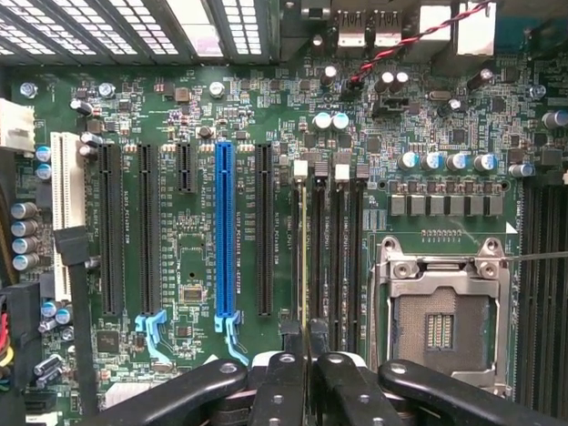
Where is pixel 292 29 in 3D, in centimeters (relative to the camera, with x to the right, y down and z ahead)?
(0.4, -9.1, 17.8)

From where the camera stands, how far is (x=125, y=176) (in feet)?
0.629

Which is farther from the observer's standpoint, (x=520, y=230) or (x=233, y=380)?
(x=520, y=230)

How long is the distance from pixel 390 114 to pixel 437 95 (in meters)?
0.026

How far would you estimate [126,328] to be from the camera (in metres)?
0.196

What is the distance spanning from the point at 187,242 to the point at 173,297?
0.102 ft

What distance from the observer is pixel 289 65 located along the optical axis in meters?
0.190

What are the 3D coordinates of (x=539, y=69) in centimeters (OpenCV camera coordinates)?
(13.6, -7.7, 19.1)

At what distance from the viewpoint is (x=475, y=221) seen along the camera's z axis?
19.3 cm

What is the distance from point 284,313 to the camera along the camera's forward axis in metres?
0.195

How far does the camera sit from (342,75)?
18.9cm

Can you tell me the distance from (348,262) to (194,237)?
0.084 meters

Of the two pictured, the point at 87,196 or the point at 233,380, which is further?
the point at 87,196

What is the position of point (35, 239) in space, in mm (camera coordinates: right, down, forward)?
(-135, 15, 192)

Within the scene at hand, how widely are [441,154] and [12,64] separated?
232mm

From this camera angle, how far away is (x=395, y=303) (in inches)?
7.53

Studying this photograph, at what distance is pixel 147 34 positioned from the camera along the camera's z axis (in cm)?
15.6

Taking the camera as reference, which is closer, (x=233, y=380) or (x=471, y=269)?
(x=233, y=380)

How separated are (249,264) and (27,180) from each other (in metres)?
0.128

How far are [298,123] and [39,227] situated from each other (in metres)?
0.151

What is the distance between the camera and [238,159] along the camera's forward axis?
0.629ft
